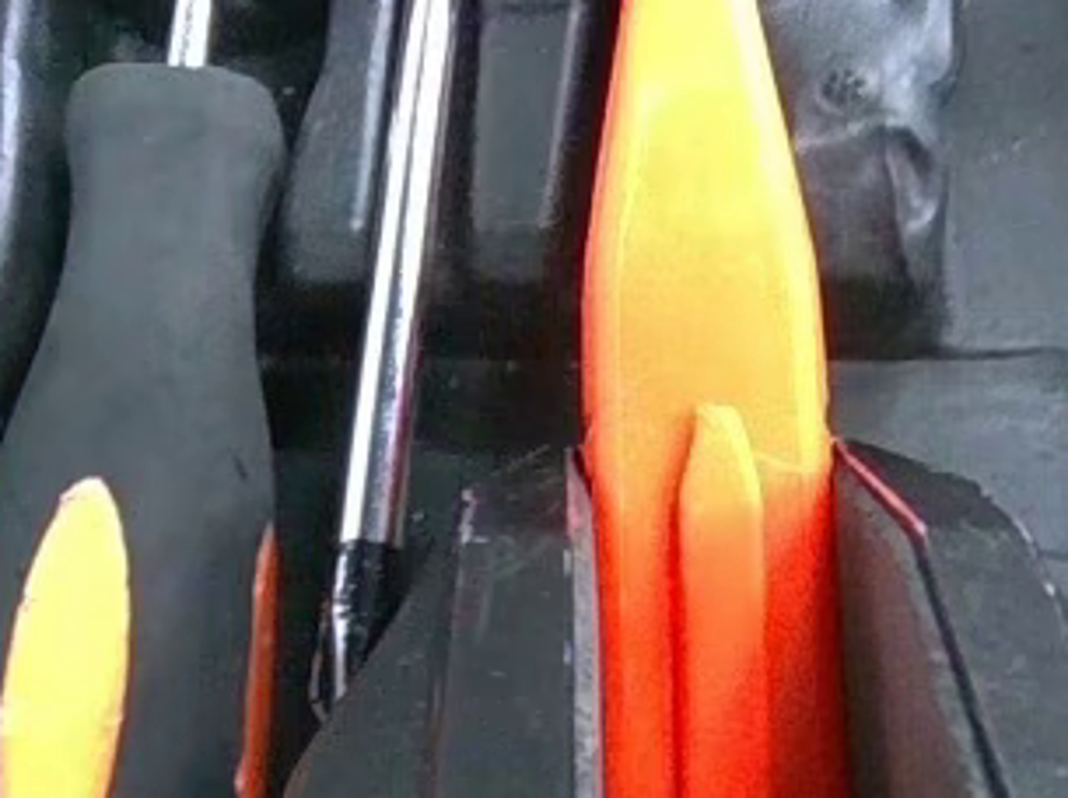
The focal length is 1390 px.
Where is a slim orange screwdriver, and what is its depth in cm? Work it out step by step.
Pixel: (702, 628)
Edge pixels: (584, 419), (829, 411)
Size in the image = √((829 − 584)² + (419 − 411)²) = 245 px
Physical size ≈ 1.6 cm
Depth = focal length × physical size / size in the image = 1390 × 1.6 / 245 = 9.1 cm
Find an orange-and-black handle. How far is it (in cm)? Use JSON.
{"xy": [99, 733], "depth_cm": 9.0}
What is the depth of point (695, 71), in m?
0.097
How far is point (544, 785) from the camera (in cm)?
6.3
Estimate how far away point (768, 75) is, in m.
0.099
